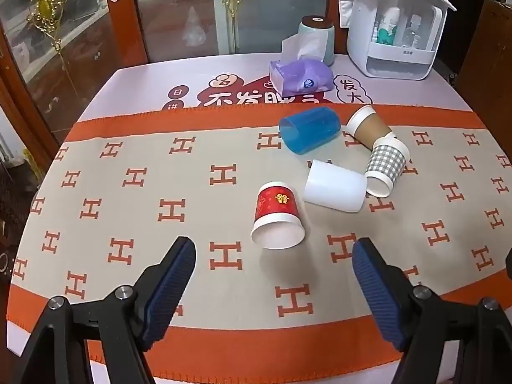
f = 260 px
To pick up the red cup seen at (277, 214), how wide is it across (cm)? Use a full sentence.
To fit around the red cup seen at (277, 214), the fingers should spread 6.3 cm.
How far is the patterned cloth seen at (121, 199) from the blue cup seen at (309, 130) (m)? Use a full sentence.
The real-world distance between the patterned cloth seen at (121, 199) and the blue cup seen at (309, 130) is approximately 0.370 m.
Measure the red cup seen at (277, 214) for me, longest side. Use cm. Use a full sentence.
Measured end to end, the red cup seen at (277, 214) is approximately 10.0 cm.
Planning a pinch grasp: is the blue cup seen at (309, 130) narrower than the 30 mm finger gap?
Nope.
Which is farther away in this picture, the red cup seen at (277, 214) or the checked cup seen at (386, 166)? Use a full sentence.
Between the red cup seen at (277, 214) and the checked cup seen at (386, 166), the object deeper in the scene is the checked cup.
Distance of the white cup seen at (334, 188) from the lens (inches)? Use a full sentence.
Seen from the camera, the white cup seen at (334, 188) lies at a depth of 15.0 in.
